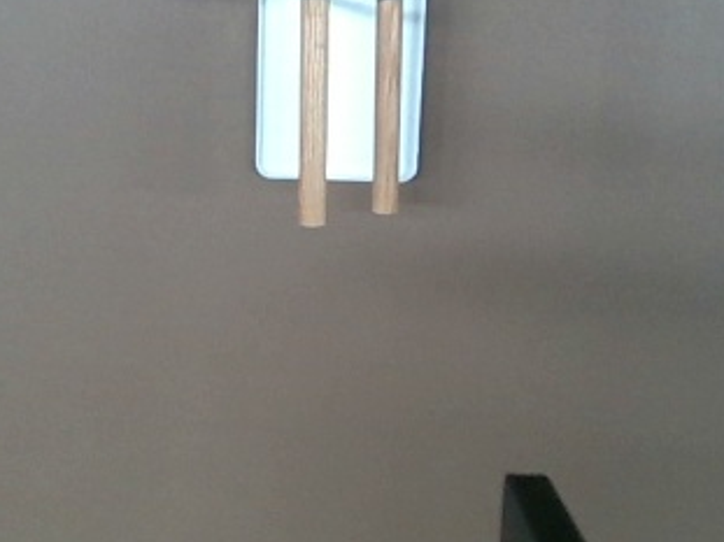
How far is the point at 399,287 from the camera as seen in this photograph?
62.3 centimetres

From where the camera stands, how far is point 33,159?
58.8 centimetres

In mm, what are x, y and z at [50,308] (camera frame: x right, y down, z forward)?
(-217, 26, 619)

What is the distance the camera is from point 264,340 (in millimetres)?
631

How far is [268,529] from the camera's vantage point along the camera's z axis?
2.211ft

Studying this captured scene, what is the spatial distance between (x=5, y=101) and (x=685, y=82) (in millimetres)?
445

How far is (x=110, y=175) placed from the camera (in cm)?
59.3

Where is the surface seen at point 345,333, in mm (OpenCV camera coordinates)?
(-12, 42, 632)

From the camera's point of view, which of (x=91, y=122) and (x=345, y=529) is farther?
(x=345, y=529)

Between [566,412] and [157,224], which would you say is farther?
[566,412]

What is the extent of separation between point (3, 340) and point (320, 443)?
0.23 meters

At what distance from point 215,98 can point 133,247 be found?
117mm

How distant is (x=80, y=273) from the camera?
0.61 meters

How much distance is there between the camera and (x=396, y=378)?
64.3 centimetres

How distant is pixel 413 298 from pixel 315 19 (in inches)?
9.38

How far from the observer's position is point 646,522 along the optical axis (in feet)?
2.23

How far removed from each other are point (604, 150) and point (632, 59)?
0.200 feet

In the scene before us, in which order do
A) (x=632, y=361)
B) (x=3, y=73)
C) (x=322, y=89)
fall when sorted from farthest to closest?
1. (x=632, y=361)
2. (x=3, y=73)
3. (x=322, y=89)

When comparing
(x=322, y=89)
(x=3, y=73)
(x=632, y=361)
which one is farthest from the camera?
(x=632, y=361)

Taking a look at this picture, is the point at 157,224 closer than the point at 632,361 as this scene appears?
Yes

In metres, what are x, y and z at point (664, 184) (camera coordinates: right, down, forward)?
(0.199, -0.058, 0.609)

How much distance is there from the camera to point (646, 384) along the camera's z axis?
65.0cm

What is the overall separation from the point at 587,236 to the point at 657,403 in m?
0.13
